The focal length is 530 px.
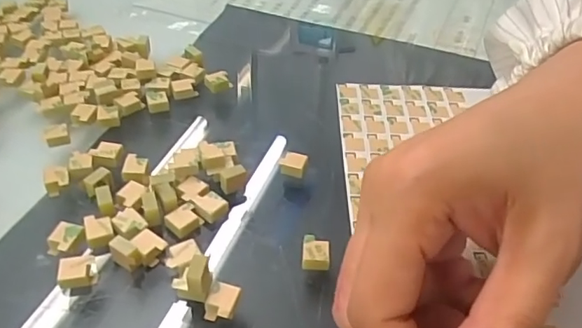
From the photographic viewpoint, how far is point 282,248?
21.4 centimetres

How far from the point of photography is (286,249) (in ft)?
0.703

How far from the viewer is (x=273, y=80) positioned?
4.210 feet

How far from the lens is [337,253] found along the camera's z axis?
217mm

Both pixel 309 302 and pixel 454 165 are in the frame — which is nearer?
pixel 454 165

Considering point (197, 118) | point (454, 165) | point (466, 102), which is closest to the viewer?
point (454, 165)

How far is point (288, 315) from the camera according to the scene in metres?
0.190

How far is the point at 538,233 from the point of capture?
145mm

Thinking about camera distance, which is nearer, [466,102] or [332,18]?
[466,102]

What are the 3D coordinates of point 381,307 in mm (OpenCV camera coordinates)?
(24, 39, 144)

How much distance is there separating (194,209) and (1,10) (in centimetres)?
21.1

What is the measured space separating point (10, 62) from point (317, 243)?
201 mm

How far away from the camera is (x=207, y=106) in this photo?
1234 millimetres

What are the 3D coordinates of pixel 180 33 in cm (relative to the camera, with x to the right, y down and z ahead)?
(-7.2, -8.4, 34.4)

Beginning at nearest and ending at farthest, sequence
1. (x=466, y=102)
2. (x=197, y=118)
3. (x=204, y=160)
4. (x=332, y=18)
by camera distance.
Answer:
(x=204, y=160) < (x=466, y=102) < (x=332, y=18) < (x=197, y=118)

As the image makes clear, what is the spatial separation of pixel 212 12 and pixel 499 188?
0.267m

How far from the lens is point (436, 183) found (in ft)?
0.469

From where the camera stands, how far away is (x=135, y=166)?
234mm

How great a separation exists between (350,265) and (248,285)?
0.050 m

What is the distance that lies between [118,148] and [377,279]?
0.148 meters

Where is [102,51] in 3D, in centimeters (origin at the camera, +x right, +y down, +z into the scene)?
(-10.4, -6.2, 29.4)

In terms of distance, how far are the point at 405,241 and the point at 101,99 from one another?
185 mm

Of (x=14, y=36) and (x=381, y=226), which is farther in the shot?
(x=14, y=36)
